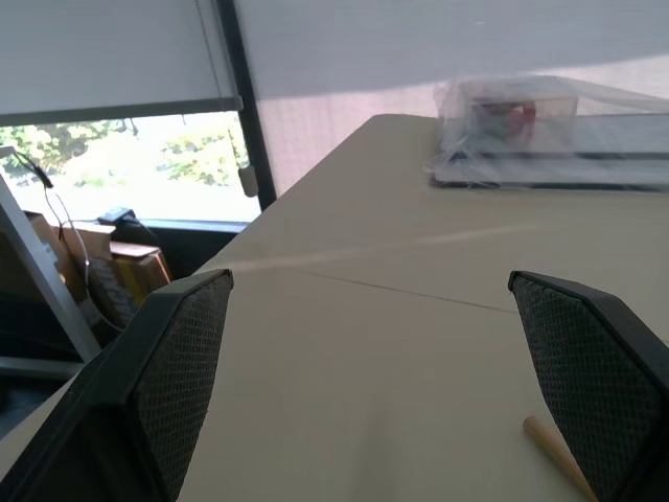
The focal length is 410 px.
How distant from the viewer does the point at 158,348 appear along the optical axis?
0.064 m

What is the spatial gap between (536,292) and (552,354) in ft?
0.045

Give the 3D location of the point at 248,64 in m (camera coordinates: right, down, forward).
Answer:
(-0.193, -0.426, 0.922)

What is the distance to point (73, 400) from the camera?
0.187 feet

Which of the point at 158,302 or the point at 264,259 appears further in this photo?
the point at 264,259

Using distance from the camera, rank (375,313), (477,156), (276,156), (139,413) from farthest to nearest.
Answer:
(276,156) > (477,156) > (375,313) > (139,413)

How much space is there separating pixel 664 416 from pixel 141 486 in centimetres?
7.7

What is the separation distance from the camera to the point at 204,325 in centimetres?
8.3

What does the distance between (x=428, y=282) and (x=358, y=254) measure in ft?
0.246

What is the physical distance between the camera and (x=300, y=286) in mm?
345

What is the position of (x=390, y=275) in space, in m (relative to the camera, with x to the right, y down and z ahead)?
(0.047, 0.019, 0.342)

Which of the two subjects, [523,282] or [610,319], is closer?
[610,319]

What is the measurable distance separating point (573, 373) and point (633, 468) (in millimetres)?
18

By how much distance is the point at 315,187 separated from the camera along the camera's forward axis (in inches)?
20.74

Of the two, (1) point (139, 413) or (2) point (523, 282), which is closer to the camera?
(1) point (139, 413)

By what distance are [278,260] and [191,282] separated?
29.8 centimetres

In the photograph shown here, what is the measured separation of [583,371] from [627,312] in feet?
0.043

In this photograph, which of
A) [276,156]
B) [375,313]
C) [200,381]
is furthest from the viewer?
[276,156]

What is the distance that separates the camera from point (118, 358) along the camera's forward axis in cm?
6.2

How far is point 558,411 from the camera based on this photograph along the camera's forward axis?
0.081m

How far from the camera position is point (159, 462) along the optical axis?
0.062m

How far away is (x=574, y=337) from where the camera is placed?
0.077 meters

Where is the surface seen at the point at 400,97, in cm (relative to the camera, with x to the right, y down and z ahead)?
(13.8, -32.2, 85.0)
